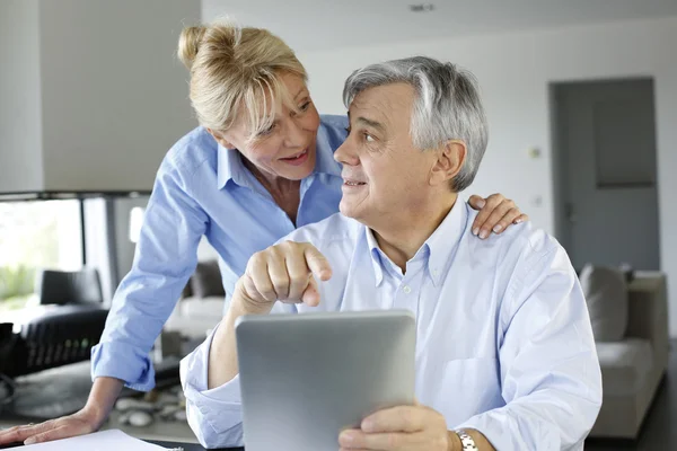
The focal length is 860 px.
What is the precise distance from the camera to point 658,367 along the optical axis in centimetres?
552

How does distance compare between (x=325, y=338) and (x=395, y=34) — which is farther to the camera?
(x=395, y=34)

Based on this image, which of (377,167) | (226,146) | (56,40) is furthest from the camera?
(56,40)

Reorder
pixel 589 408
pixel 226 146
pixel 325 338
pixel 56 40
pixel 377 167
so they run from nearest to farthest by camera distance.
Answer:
pixel 325 338 → pixel 589 408 → pixel 377 167 → pixel 226 146 → pixel 56 40

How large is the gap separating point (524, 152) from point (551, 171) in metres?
0.33

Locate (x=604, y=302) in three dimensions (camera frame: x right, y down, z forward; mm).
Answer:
(1497, 435, 4859)

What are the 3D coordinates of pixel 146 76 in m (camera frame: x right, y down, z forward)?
(-0.79, -0.61, 3.53)

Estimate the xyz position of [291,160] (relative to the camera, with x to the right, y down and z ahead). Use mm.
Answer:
(-101, -140, 1863)

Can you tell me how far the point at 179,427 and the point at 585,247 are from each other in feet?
22.2

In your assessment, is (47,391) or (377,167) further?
(47,391)

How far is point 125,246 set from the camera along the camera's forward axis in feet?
11.7

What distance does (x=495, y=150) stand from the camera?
28.7 feet

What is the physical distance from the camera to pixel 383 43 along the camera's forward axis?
9.06 metres

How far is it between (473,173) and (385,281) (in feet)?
0.94

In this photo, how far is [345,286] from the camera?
1.69 m

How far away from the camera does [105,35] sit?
10.9 ft

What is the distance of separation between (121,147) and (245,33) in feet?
5.67

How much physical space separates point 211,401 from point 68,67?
2043mm

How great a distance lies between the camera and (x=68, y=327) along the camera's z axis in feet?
11.2

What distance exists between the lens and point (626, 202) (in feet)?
30.1

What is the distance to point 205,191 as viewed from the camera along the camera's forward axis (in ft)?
6.73

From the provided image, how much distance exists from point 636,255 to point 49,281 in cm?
726

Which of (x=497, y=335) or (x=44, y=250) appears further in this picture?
(x=44, y=250)
